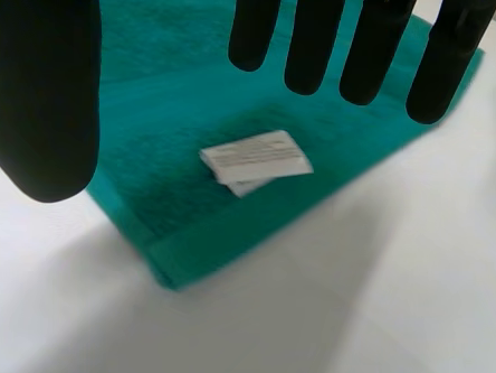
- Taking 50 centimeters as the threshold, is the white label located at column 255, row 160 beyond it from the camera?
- no
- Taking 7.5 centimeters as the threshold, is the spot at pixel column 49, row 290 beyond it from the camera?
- yes
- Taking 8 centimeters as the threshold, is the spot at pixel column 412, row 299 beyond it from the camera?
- yes
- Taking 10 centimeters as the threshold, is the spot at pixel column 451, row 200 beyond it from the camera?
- yes
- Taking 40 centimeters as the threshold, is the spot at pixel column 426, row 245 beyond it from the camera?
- no
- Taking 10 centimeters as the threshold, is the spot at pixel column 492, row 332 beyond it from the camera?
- yes
